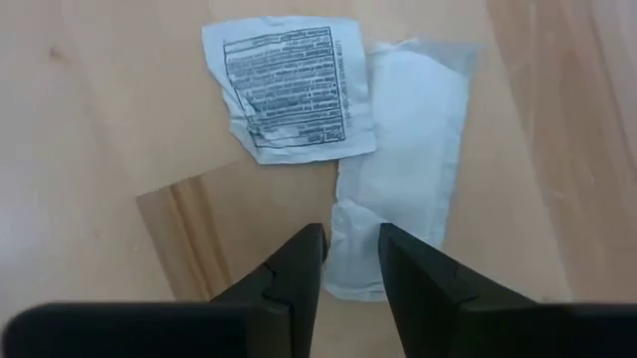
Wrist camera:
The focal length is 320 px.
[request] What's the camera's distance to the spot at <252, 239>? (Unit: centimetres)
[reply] About 8.4 centimetres.
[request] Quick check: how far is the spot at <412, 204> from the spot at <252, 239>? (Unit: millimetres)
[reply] About 42 millimetres.
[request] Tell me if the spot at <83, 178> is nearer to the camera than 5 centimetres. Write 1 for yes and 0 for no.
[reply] 0
